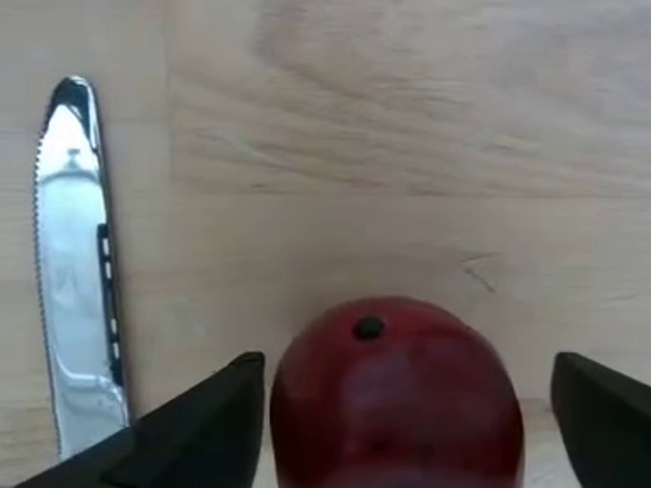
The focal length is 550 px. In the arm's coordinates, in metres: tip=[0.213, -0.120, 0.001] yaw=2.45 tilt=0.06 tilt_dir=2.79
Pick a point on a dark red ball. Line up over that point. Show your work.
Dark red ball: at (395, 427)
Spot straight below the gripper: (406, 372)
Gap right in the image ≈ -0.005 m
Gap up in the image ≈ 0.003 m
Image right, in the arm's axes = (cos(yaw), sin(yaw)) = (cos(2.45), sin(2.45)) = (-0.770, 0.638)
Image up, in the arm's axes = (-sin(yaw), cos(yaw)) = (-0.638, -0.770)
Move = gap right × image right + gap up × image up = -0.005 × (-0.770, 0.638) + 0.003 × (-0.638, -0.770) = (0.002, -0.005) m
Goal = tip + move = (0.213, -0.120) + (0.002, -0.005) = (0.215, -0.125) m
Distance to move = √(0.002² + (-0.005)²) = 0.005 m
Lined up already (within 0.02 m)? 0.005 < 0.02, so yes
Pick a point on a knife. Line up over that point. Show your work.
Knife: at (85, 271)
Spot straight below the gripper: (406, 372)
Gap right in the image ≈ -0.067 m
Gap up in the image ≈ 0.017 m
Image right, in the arm's axes = (cos(yaw), sin(yaw)) = (cos(2.45), sin(2.45)) = (-0.770, 0.638)
Image up, in the arm's axes = (-sin(yaw), cos(yaw)) = (-0.638, -0.770)
Move = gap right × image right + gap up × image up = -0.067 × (-0.770, 0.638) + 0.017 × (-0.638, -0.770) = (0.041, -0.056) m
Goal = tip + move = (0.213, -0.120) + (0.041, -0.056) = (0.254, -0.176) m
Distance to move = √(0.041² + (-0.056)²) = 0.069 m
Lined up already (within 0.02 m)? 0.069 ≥ 0.02, so no
